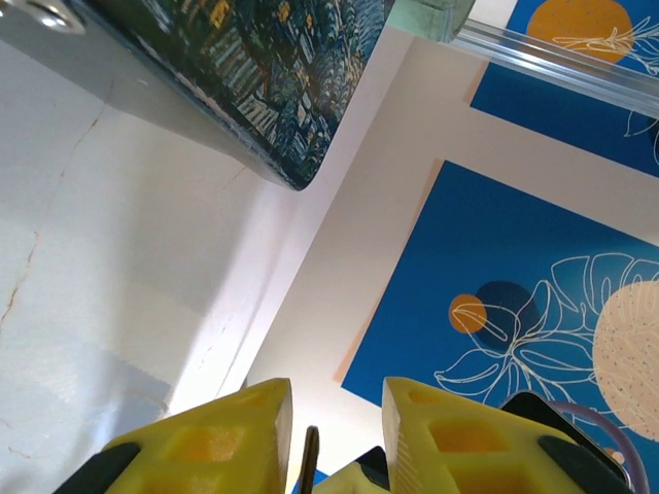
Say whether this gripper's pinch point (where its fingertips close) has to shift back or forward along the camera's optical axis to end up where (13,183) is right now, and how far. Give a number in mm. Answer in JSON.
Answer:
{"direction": "forward", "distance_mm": 43}

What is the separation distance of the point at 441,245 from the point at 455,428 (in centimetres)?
61.6

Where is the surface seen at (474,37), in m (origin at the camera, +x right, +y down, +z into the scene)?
(0.255, -0.370, 0.710)

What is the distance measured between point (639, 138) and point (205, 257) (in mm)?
746

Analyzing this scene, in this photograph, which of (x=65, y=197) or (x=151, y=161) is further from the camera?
(x=151, y=161)

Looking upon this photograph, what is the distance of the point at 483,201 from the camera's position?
2.217ft

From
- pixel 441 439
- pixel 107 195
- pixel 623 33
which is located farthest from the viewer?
pixel 623 33

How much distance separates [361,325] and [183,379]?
345mm

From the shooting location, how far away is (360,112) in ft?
1.754

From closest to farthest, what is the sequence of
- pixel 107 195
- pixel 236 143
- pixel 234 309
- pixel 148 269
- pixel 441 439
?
1. pixel 441 439
2. pixel 236 143
3. pixel 107 195
4. pixel 148 269
5. pixel 234 309

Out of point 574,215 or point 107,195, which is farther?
point 574,215

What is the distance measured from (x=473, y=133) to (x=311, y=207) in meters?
0.363

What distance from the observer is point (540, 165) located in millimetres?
681

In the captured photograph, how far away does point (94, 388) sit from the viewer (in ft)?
0.757

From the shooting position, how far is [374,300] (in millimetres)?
655

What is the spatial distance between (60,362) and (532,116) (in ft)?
2.471

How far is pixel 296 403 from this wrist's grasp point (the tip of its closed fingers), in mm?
582

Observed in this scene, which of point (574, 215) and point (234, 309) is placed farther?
point (574, 215)

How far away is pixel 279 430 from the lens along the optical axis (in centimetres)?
7.6

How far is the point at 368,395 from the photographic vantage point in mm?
627

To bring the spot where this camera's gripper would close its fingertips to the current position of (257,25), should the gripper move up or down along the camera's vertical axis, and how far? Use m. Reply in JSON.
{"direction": "up", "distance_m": 0.078}

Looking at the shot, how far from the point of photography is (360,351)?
0.641m

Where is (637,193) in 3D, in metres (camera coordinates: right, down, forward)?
(0.506, -0.086, 0.658)

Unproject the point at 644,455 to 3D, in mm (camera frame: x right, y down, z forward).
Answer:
(456, 303, 583)

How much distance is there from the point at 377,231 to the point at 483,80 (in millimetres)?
336

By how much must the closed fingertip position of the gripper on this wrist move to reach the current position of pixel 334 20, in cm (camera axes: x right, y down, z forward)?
(0.0, -9.6, 1.6)

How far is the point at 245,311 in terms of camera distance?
0.439 m
